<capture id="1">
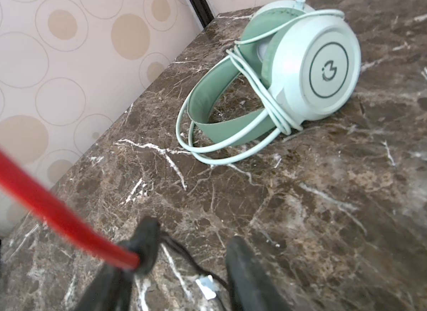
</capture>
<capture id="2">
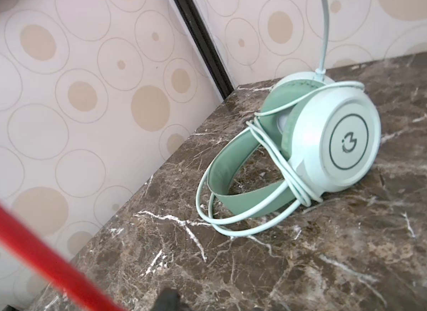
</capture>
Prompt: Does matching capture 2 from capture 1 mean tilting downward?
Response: no

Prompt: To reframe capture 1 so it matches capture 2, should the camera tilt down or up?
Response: up

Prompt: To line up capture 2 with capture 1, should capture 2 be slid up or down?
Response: up

